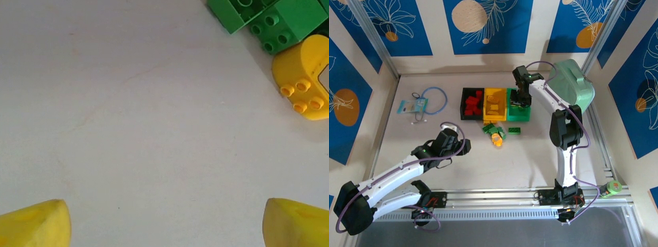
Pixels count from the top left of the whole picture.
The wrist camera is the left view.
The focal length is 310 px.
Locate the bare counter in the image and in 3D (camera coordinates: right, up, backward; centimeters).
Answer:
[66, 68], at (-6.0, 3.4, -18.8)

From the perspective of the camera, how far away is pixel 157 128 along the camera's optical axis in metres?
0.203

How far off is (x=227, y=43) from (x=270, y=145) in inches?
3.23

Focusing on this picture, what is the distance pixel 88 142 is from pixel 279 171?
5.42 inches

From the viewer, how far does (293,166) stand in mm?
235

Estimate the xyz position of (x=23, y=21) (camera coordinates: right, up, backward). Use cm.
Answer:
(-8.5, 6.2, -18.3)

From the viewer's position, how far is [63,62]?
188 millimetres

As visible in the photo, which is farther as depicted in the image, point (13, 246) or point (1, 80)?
point (1, 80)

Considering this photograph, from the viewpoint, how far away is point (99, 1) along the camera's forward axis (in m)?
0.201

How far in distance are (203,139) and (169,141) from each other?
0.079 ft

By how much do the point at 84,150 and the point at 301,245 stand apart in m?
0.138

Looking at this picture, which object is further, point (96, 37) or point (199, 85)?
point (199, 85)

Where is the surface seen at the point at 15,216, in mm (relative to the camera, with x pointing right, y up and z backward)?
(-39, -24, -82)

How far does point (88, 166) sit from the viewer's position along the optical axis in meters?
0.186

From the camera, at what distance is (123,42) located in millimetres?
202

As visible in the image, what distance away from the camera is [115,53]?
199 mm

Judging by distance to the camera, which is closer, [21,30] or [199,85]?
[21,30]

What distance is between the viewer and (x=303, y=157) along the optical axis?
0.239m
